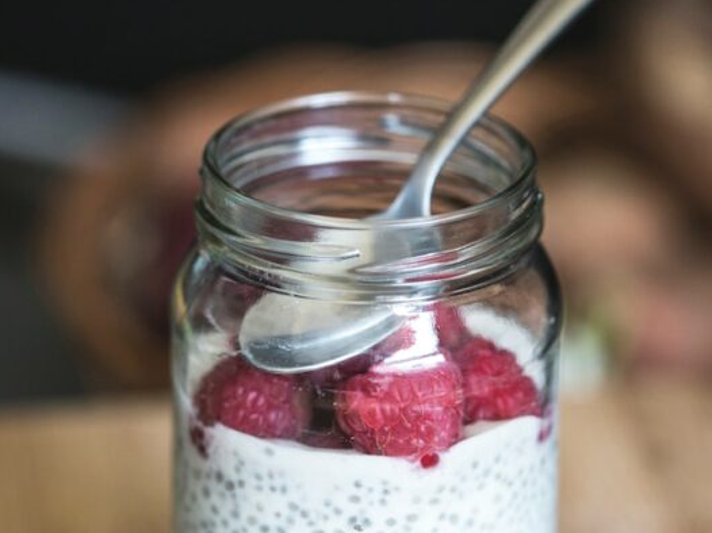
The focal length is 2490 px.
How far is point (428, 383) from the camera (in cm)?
42.1
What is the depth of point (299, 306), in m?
0.426
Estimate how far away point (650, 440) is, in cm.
58.7
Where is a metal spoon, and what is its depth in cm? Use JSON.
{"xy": [548, 15], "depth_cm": 43.1}
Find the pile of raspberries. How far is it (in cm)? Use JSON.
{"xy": [375, 397], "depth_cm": 41.9}
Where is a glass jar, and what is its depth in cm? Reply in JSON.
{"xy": [368, 478], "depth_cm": 42.6}
